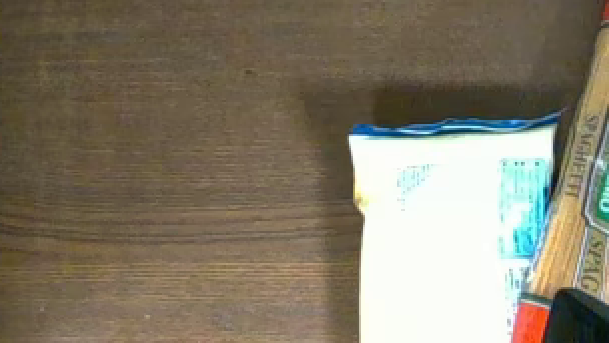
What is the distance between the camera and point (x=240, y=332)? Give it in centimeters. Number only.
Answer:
41.4
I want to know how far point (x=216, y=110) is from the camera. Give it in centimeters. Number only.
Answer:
42.1
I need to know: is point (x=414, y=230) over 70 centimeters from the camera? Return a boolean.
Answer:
False
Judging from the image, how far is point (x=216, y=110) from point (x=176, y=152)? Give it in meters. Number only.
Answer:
0.038
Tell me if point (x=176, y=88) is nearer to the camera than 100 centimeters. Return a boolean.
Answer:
True
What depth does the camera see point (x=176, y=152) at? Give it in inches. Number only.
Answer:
16.4
